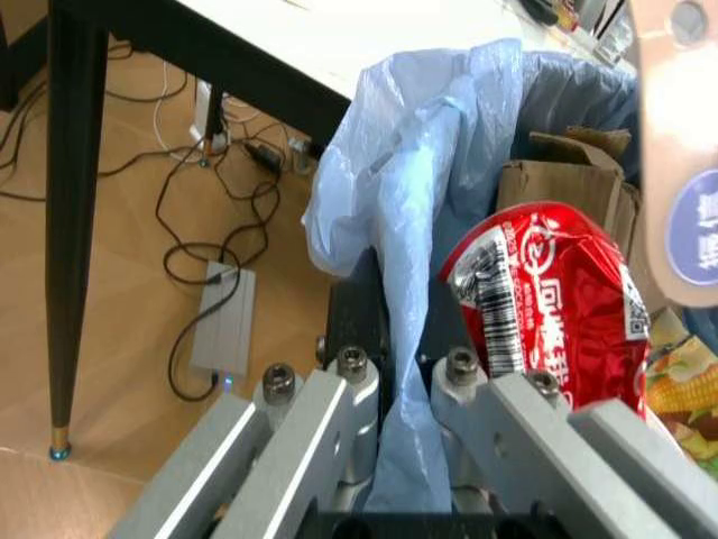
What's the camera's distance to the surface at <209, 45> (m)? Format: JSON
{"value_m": 0.256}

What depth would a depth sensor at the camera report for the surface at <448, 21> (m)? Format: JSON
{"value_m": 0.458}

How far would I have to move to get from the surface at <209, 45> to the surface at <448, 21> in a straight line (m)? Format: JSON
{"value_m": 0.322}

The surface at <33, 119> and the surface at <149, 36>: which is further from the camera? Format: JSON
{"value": "surface at <33, 119>"}

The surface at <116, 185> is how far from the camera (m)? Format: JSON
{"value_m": 1.011}

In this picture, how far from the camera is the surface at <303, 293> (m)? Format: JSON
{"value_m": 1.114}

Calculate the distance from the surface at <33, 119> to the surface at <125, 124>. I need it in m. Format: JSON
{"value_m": 0.221}

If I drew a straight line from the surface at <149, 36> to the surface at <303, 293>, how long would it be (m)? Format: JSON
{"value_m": 0.871}

